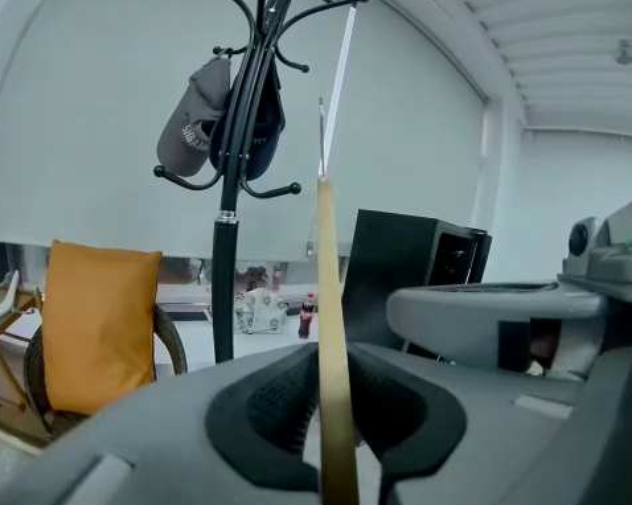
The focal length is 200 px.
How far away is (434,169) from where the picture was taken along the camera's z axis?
126.5 centimetres

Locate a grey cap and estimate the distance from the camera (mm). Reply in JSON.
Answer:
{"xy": [187, 128], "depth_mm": 325}

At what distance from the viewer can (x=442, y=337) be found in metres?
0.078

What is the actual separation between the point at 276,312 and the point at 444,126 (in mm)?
1770

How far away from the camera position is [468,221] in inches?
65.58

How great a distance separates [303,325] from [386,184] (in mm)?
919

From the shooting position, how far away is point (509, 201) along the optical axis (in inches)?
57.55

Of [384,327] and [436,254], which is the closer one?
[384,327]

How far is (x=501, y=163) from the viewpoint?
1418 millimetres

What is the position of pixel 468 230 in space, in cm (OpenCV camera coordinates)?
(58.3, -8.2, 64.0)

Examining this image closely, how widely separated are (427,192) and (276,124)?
127.3 centimetres

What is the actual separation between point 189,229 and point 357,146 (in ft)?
2.937

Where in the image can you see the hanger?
(331, 349)

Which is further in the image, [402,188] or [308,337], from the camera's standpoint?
[402,188]

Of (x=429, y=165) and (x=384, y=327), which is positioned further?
(x=429, y=165)

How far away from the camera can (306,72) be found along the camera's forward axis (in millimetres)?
407

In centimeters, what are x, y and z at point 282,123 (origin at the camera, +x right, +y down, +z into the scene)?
(-7.8, -28.5, 39.4)

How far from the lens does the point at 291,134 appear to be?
0.811 metres

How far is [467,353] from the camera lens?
2.62 inches
